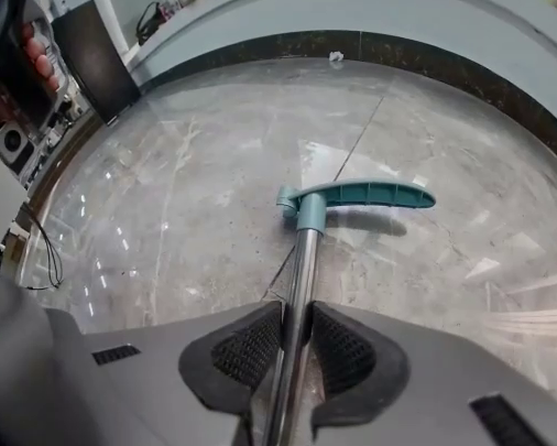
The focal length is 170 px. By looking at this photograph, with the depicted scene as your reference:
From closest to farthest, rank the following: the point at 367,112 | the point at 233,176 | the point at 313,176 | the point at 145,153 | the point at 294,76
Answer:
the point at 313,176 < the point at 233,176 < the point at 367,112 < the point at 145,153 < the point at 294,76

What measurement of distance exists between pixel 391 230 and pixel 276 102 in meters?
0.32

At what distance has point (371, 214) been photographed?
0.14 meters

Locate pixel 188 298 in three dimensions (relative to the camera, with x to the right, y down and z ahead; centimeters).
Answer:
(-8.2, 6.8, 13.7)

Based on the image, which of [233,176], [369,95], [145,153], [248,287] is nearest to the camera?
[248,287]

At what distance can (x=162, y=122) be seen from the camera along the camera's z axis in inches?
15.90

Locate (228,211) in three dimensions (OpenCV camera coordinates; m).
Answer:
(-0.053, -0.011, 0.176)

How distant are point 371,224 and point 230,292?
0.14 meters

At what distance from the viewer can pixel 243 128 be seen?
26.5 cm

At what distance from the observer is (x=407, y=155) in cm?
16.5

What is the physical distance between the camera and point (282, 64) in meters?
0.47

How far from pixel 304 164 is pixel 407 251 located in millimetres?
142

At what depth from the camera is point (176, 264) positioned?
0.16m

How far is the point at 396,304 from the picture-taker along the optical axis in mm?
102

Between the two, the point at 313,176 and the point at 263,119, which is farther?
the point at 263,119

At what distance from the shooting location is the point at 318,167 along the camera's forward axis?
180mm

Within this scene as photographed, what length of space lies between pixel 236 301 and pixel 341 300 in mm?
83

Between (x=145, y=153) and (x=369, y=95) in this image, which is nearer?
(x=369, y=95)

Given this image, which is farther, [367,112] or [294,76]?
[294,76]

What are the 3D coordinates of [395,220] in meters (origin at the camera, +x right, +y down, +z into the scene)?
(0.108, -0.001, 0.133)

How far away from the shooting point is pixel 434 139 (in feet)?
0.56

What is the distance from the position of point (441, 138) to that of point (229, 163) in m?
0.33

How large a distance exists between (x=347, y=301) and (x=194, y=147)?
1.070 feet
